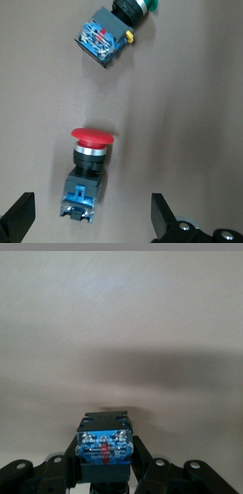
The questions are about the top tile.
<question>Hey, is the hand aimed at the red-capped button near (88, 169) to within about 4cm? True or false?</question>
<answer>True.</answer>
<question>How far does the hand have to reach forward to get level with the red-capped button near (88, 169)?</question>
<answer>0.6cm.</answer>
